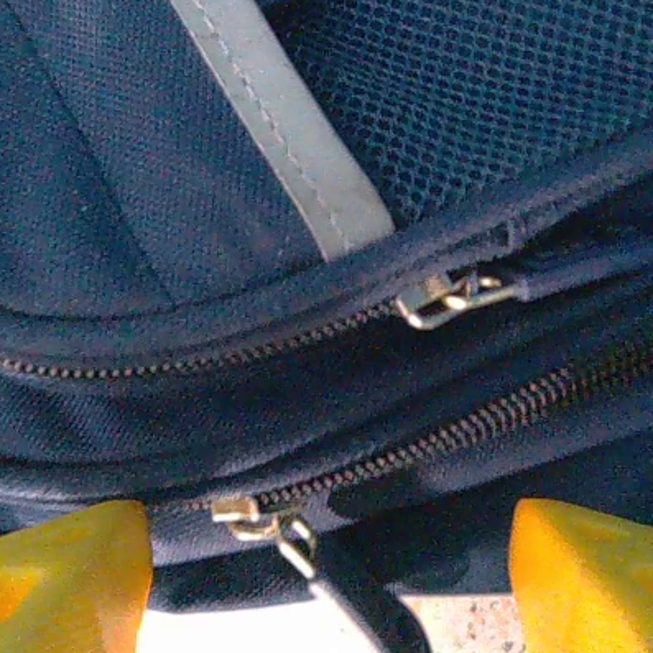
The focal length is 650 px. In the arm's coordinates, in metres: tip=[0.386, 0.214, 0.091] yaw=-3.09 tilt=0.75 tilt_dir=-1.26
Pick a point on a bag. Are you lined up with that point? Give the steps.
Bag: at (490, 295)
Spot straight below the gripper: (340, 528)
Gap right in the picture ≈ 0.026 m
Gap up in the picture ≈ 0.033 m
Picture right, in the arm's axes = (cos(yaw), sin(yaw)) = (cos(-3.09), sin(-3.09)) = (-0.999, -0.052)
Picture up, in the arm's axes = (-sin(yaw), cos(yaw)) = (0.052, -0.999)
Move = gap right · picture right + gap up · picture up = 0.026 · (-0.999, -0.052) + 0.033 · (0.052, -0.999) = (-0.024, -0.034) m
Target = tip + move = (0.386, 0.214) + (-0.024, -0.034) = (0.362, 0.180) m
Length of the move = √((-0.024)² + (-0.034)²) = 0.042 m
Lined up (within 0.02 m)? 0.042 ≥ 0.02, so no
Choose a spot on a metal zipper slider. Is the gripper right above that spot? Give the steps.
Metal zipper slider: at (583, 262)
Spot straight below the gripper: (340, 528)
Gap right in the picture ≈ 0.038 m
Gap up in the picture ≈ 0.037 m
Picture right, in the arm's axes = (cos(yaw), sin(yaw)) = (cos(-3.09), sin(-3.09)) = (-0.999, -0.052)
Picture up, in the arm's axes = (-sin(yaw), cos(yaw)) = (0.052, -0.999)
Move = gap right · picture right + gap up · picture up = 0.038 · (-0.999, -0.052) + 0.037 · (0.052, -0.999) = (-0.036, -0.039) m
Target = tip + move = (0.386, 0.214) + (-0.036, -0.039) = (0.350, 0.175) m
Length of the move = √((-0.036)² + (-0.039)²) = 0.053 m
Lined up (within 0.02 m)? 0.053 ≥ 0.02, so no
